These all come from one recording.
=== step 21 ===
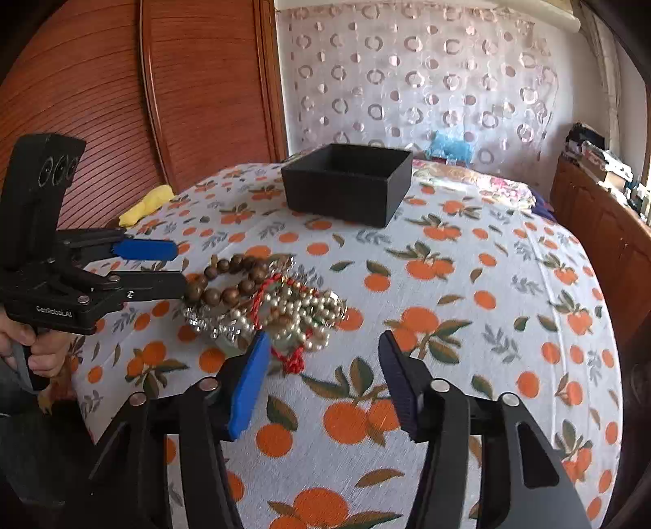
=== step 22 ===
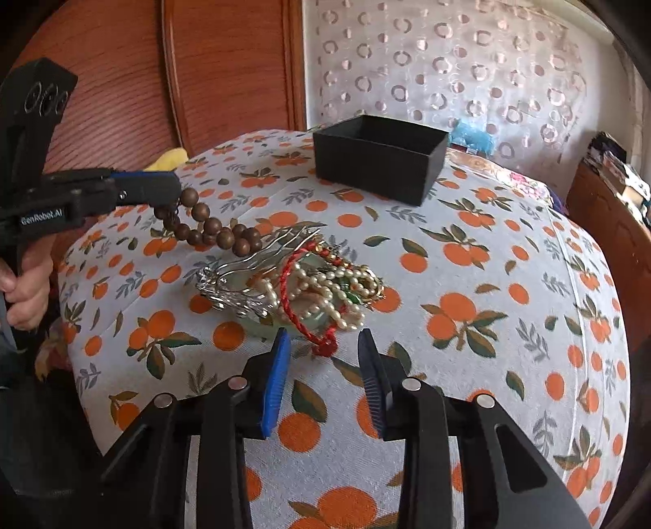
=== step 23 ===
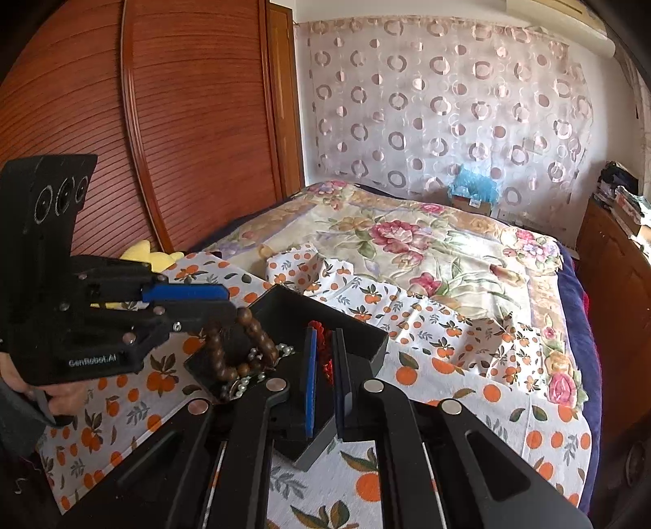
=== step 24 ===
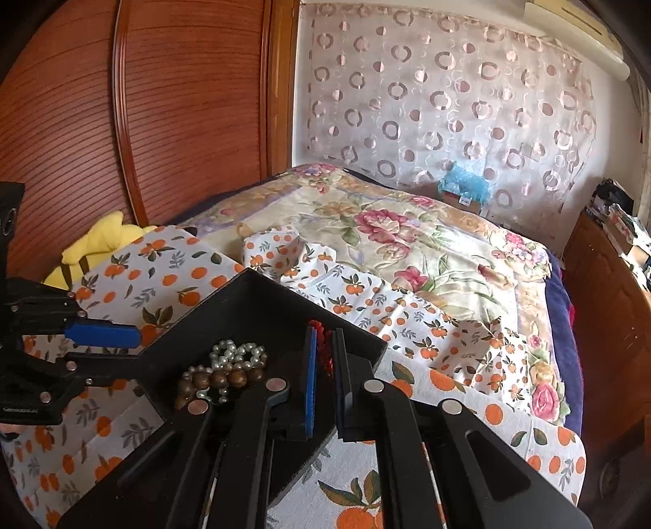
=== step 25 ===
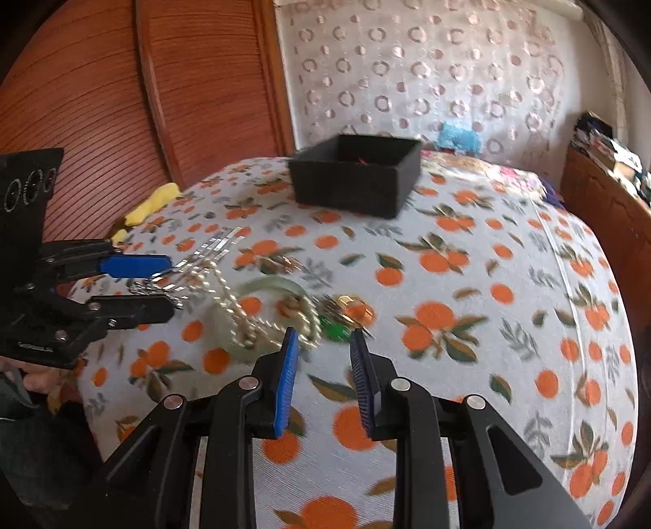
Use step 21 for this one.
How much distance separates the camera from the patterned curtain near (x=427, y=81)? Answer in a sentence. The estimated depth of the patterned curtain near (x=427, y=81) from the camera is 139.1 cm.
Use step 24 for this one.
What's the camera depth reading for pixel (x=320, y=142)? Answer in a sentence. The photo places pixel (x=320, y=142) at a depth of 195.0 cm.
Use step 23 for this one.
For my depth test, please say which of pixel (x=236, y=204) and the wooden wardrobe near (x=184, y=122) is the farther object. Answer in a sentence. Of pixel (x=236, y=204) and the wooden wardrobe near (x=184, y=122), the one farther from the camera is pixel (x=236, y=204).
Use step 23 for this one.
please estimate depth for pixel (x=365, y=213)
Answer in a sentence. The depth of pixel (x=365, y=213) is 118.2 cm.
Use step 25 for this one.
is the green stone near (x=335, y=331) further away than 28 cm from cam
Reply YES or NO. NO
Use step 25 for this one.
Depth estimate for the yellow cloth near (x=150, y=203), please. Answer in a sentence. The yellow cloth near (x=150, y=203) sits 57.2 cm from the camera.
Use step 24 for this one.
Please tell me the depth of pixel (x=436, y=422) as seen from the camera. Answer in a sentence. The camera sees pixel (x=436, y=422) at a depth of 6.4 cm.
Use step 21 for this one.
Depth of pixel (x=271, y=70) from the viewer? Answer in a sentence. In camera coordinates, pixel (x=271, y=70) has a depth of 106.5 cm.
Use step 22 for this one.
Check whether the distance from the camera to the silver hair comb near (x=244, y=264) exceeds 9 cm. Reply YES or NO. YES
